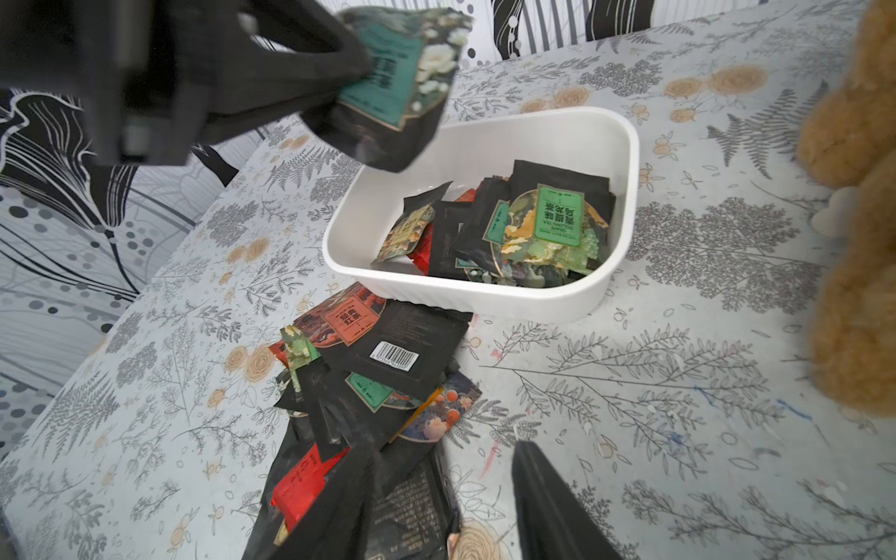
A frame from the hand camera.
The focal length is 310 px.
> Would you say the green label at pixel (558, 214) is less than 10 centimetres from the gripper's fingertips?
no
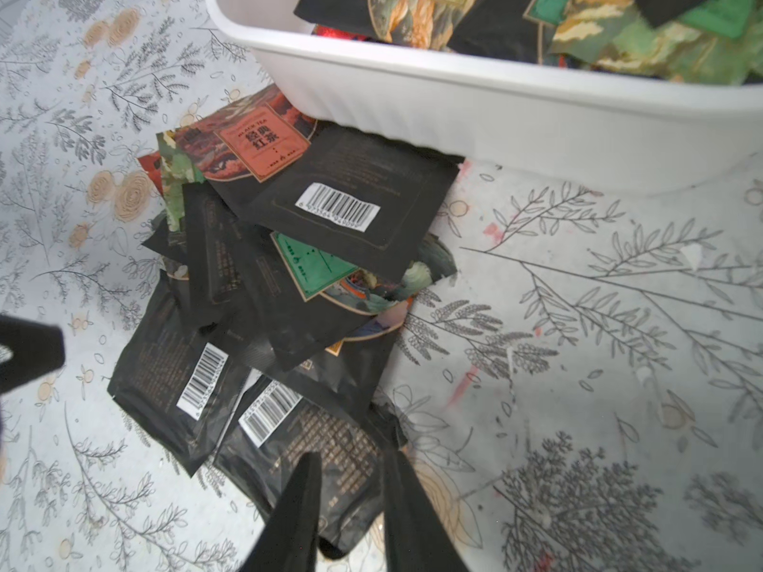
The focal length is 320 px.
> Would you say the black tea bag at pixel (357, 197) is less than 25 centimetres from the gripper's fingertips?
yes
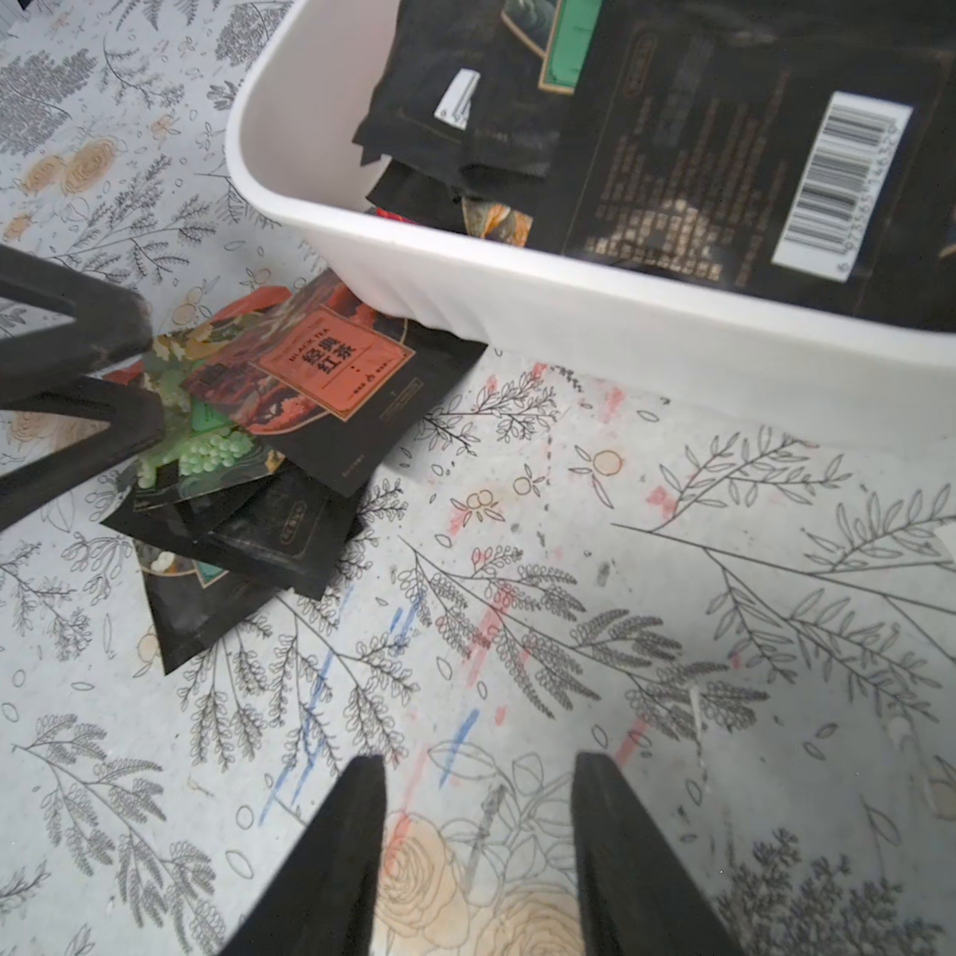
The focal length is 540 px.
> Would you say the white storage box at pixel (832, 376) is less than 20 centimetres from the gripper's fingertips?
yes
